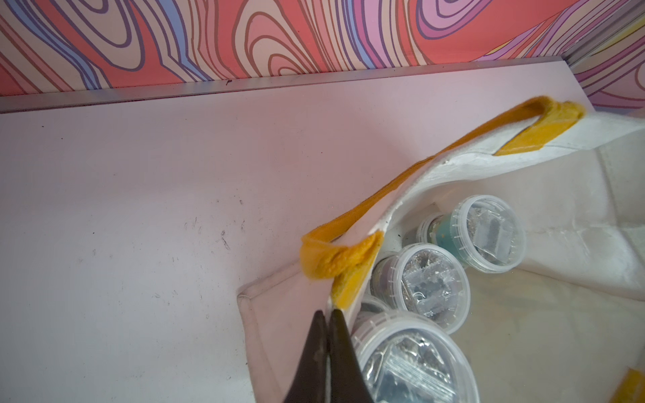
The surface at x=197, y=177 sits 30.4 cm from the camera.
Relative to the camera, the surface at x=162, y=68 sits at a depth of 33.1 cm.
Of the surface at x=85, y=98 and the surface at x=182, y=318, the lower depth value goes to the surface at x=182, y=318.
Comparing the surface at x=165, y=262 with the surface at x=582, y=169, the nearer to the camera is the surface at x=582, y=169.
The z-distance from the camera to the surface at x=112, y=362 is 23.4 cm.
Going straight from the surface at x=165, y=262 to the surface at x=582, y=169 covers 41.4 cm.
